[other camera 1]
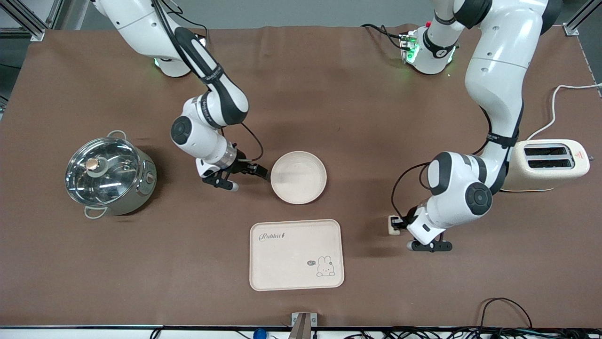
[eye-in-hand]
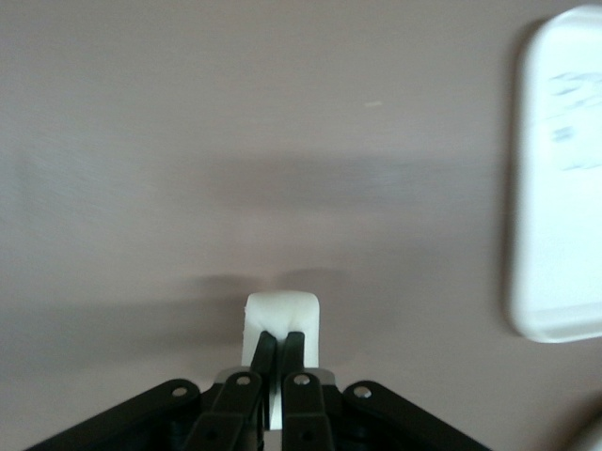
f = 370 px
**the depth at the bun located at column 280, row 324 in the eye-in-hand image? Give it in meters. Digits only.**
0.156

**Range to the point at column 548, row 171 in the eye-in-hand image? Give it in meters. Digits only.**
0.241

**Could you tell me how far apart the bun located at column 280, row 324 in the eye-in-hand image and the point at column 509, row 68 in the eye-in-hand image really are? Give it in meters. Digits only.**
0.216

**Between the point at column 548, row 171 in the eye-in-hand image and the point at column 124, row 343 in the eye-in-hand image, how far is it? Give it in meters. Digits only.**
0.282

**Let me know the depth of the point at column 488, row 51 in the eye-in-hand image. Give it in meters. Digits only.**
0.226

